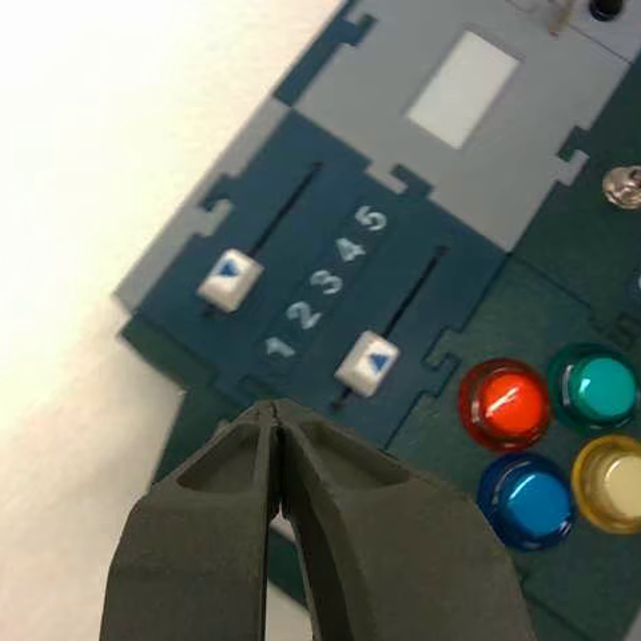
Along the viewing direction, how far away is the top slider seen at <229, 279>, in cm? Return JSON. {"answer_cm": 19.3}
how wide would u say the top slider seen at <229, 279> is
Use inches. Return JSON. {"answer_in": 0.6}
